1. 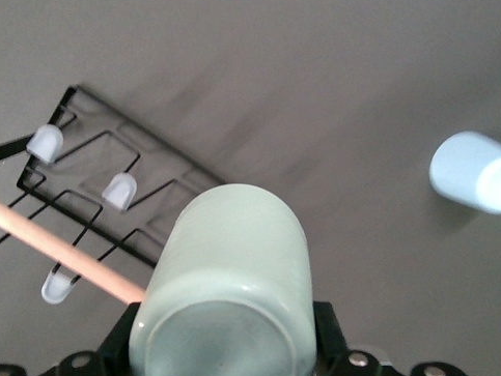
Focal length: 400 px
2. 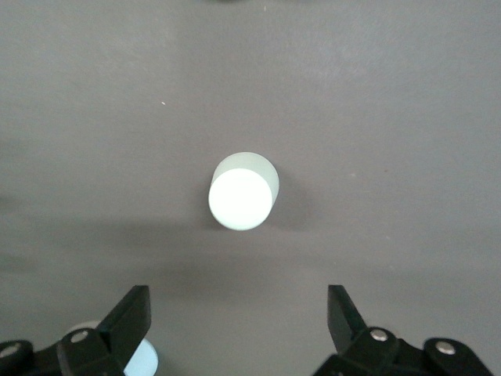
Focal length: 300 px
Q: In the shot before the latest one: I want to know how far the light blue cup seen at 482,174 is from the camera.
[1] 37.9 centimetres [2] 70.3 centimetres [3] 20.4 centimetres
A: 1
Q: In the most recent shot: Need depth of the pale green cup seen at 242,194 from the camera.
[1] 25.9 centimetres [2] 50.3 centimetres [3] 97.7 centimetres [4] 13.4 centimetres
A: 1
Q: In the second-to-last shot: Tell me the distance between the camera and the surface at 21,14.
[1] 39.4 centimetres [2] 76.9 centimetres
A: 1
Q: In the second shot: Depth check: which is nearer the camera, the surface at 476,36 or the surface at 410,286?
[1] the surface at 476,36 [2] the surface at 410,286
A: 1
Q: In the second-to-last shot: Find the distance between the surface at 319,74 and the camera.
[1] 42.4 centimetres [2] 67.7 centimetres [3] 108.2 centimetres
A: 1
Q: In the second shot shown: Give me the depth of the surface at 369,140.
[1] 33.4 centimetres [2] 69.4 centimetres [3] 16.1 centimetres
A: 1
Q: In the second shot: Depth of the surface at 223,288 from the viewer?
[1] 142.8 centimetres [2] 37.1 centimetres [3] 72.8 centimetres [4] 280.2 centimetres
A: 2
